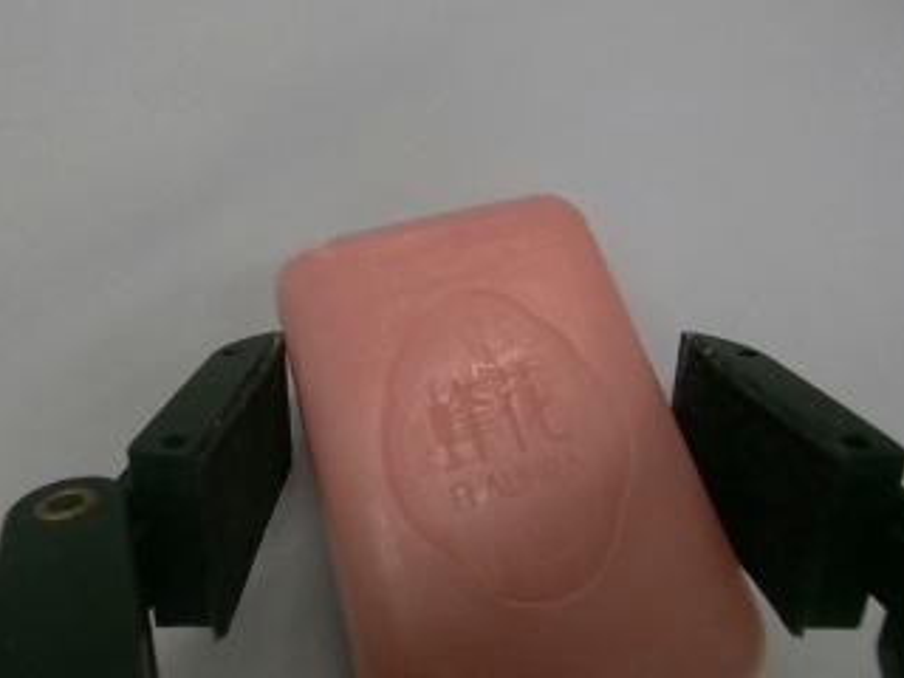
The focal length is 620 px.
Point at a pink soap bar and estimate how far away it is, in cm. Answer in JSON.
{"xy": [532, 557], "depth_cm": 7.8}
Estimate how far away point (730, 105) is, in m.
0.143
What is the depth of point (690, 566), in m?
0.079
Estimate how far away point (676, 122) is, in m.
0.141
